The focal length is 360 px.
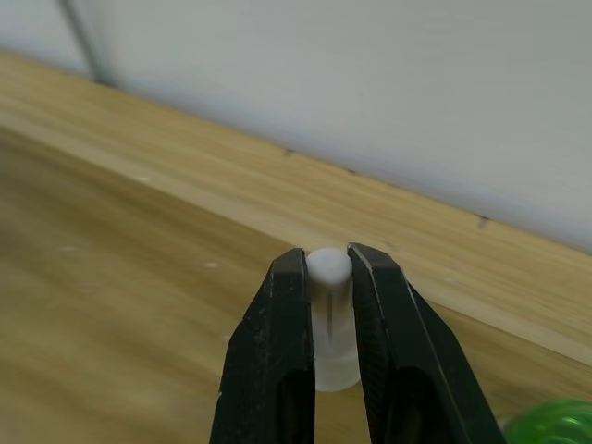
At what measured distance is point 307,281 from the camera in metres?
0.076

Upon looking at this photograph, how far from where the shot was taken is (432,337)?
6.4 cm

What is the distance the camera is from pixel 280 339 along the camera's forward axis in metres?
0.062

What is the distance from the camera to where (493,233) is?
179mm

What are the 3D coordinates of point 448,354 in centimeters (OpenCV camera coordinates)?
(2.6, 2.3, 6.2)

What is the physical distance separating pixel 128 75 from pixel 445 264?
23.2 cm

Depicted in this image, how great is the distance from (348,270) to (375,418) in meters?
0.034

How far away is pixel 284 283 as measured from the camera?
7.5cm

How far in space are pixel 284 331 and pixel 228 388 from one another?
0.043ft

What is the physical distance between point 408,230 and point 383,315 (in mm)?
119

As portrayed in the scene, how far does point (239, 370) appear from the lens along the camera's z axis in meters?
0.060

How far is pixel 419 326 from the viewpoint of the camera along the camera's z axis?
0.216ft

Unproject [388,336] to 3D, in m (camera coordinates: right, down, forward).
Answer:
(0.016, 0.019, 0.062)

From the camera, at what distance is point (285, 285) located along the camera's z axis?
0.243 ft

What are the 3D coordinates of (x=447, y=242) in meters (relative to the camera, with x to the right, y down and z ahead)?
(0.073, 0.009, 0.174)

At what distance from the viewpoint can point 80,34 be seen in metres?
0.234
